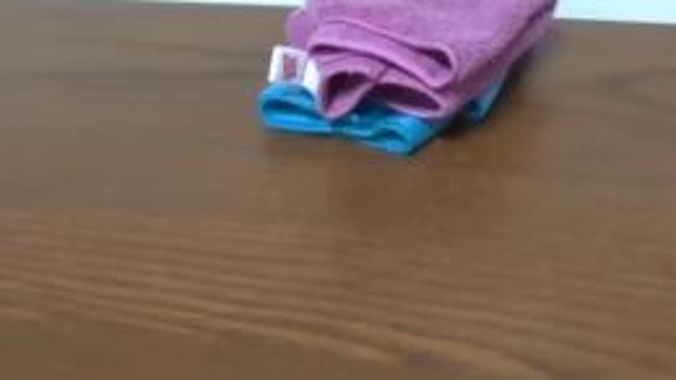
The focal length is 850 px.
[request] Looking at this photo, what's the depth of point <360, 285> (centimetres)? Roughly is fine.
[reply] 38 cm
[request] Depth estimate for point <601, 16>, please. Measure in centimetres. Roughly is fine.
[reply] 62 cm
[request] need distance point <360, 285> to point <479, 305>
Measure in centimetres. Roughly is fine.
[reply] 6 cm
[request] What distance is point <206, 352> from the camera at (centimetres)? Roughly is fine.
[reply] 36 cm
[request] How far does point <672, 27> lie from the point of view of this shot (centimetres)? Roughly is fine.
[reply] 57 cm
